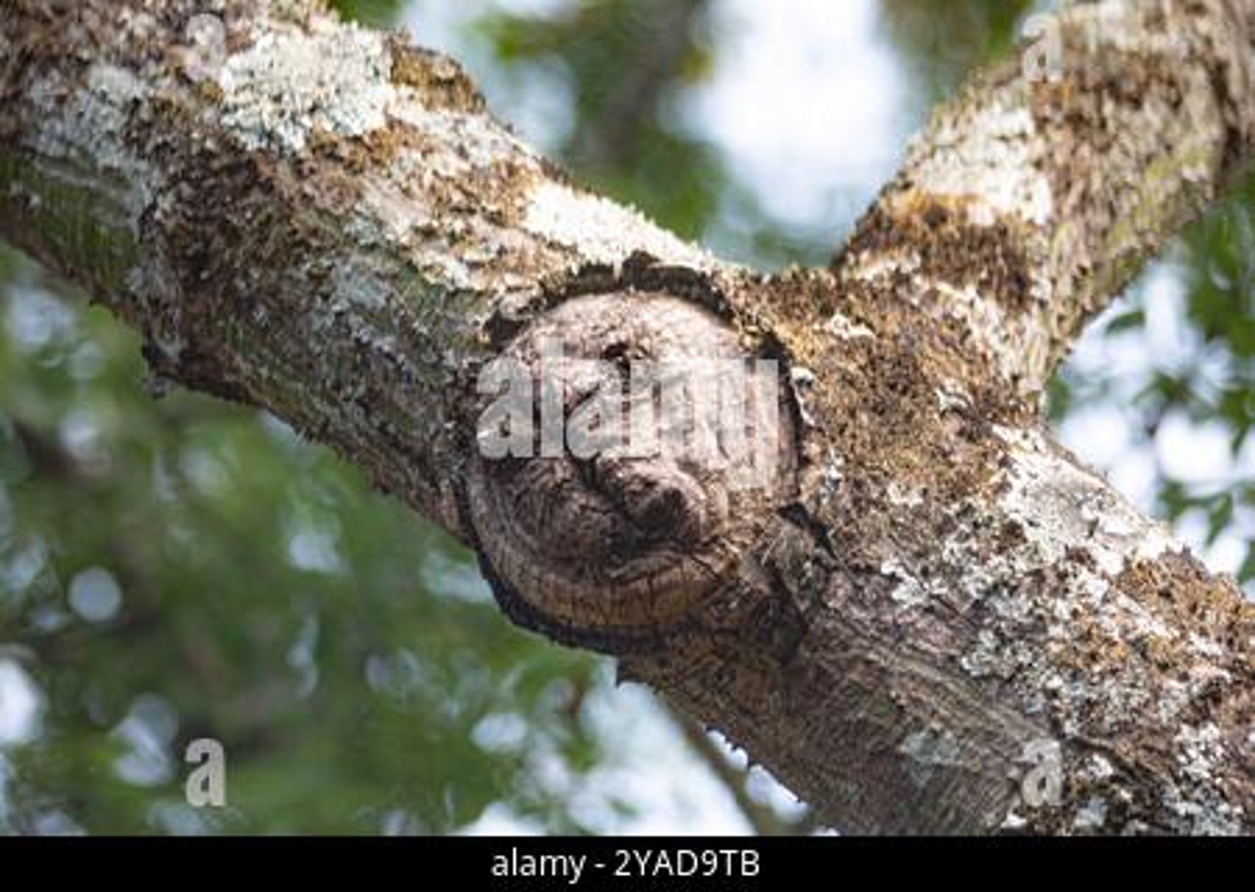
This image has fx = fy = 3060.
The face-like knot seen at 623,466 is approximately 106 millimetres in width.
The camera's distance to the face-like knot seen at 623,466 comes out to 1056 millimetres.
